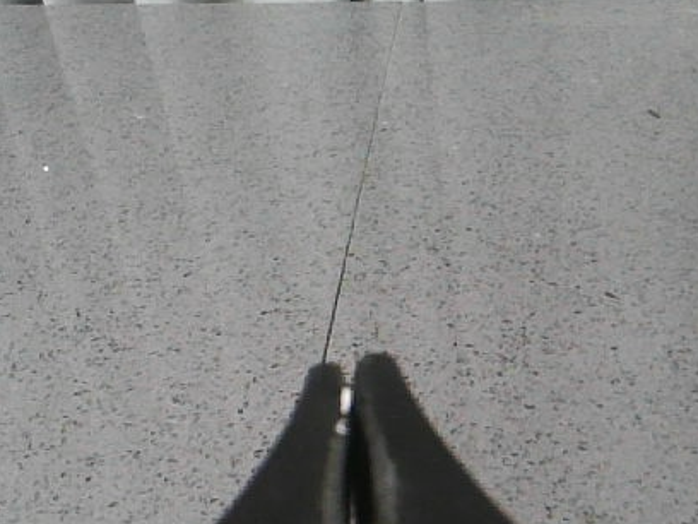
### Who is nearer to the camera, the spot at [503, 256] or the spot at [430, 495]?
the spot at [430, 495]

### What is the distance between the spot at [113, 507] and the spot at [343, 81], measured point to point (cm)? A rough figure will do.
roughly 34 centimeters

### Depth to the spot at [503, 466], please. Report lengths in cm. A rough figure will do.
roughly 31 centimeters

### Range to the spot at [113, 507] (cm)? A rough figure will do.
roughly 31 centimeters

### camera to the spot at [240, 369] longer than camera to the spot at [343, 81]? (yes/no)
no

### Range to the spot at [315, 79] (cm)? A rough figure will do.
roughly 57 centimeters

